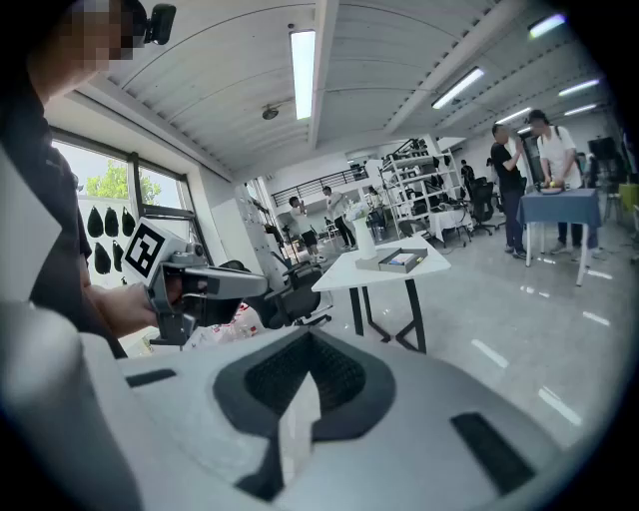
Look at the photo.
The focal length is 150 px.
**Question:** Let me check the distance from the spot at pixel 333,312 to the spot at pixel 301,167. Measure in metres.
**Answer:** Around 4.48m

**Question:** Let me check the distance from the spot at pixel 191,171 to the spot at pixel 436,148. Measure in metres.
**Answer:** Around 5.67m

**Question:** Let me check the distance from the spot at pixel 430,324 to the spot at pixel 257,170. Measure in metres.
**Answer:** Around 3.79m

**Question:** What depth does the camera see the spot at pixel 430,324 at? Measure in metres.
**Answer:** Around 1.06m

**Question:** closer to camera: the spot at pixel 436,148 or the spot at pixel 333,312?
**Answer:** The spot at pixel 333,312

**Question:** Which is the more distant of the spot at pixel 301,167 and the spot at pixel 191,171?
**Answer:** The spot at pixel 301,167

**Question:** what depth is the spot at pixel 183,206 at
Measure in metres.
**Answer:** Around 1.77m

**Question:** Let me know the depth of the spot at pixel 257,170. Measure in metres.
**Answer:** Around 2.90m

